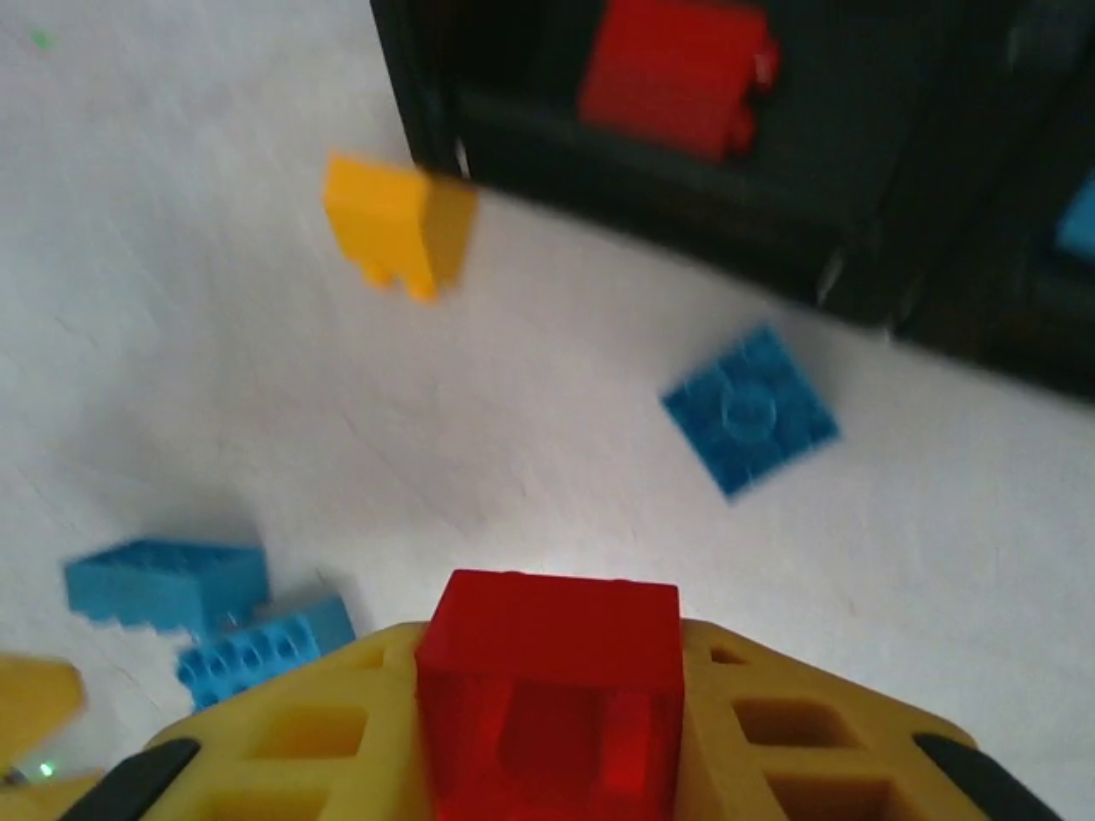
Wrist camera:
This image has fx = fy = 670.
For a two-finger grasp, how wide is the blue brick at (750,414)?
1.2 inches
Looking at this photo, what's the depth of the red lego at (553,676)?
2.7 inches
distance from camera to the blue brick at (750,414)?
6.7 inches
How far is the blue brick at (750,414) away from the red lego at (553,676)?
4.6 inches
